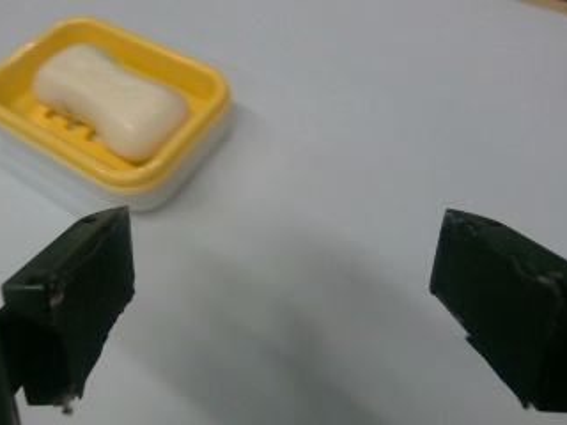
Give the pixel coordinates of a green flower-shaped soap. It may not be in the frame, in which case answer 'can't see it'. can't see it
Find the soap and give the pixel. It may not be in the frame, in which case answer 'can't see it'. (108, 87)
